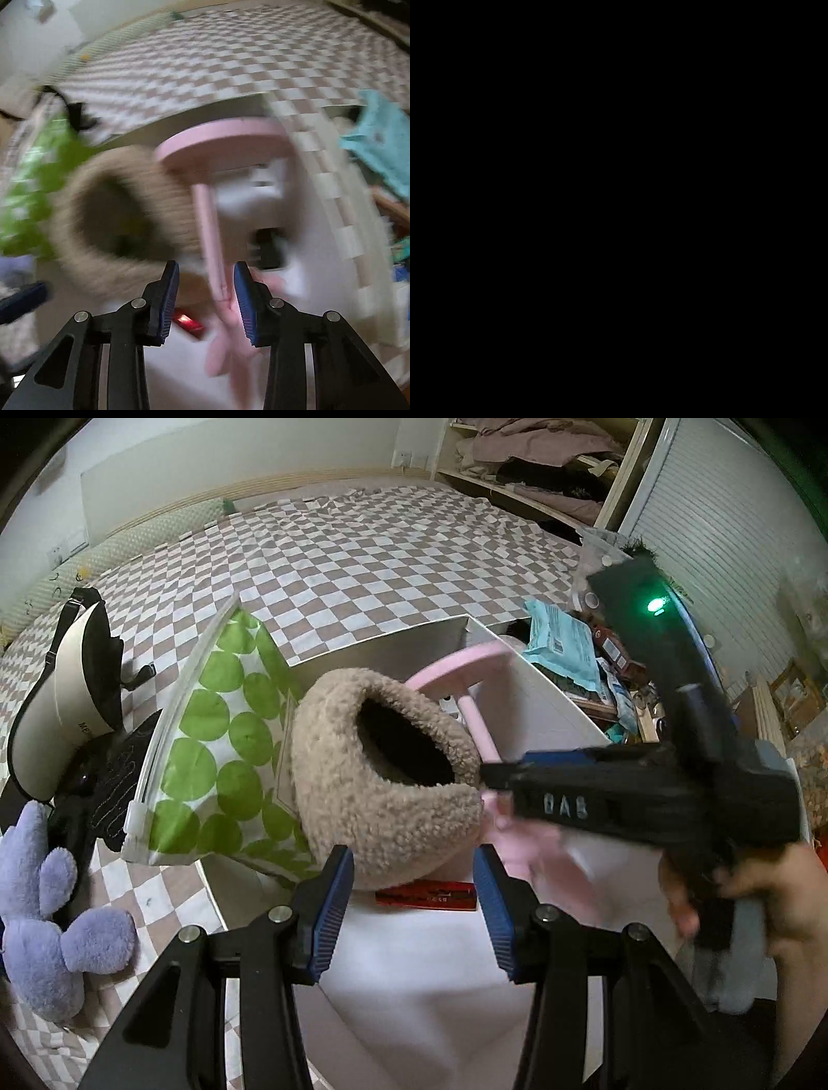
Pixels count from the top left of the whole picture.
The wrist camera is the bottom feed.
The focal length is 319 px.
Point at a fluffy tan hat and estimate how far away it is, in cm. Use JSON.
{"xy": [371, 789], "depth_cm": 14.5}
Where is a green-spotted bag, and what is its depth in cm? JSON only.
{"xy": [211, 750], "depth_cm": 11.0}
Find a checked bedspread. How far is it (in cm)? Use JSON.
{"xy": [364, 551], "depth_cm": 51.9}
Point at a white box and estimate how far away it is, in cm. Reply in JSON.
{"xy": [414, 988], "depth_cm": 20.1}
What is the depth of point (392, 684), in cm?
18.8
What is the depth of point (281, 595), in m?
0.419
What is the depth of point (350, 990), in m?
0.193
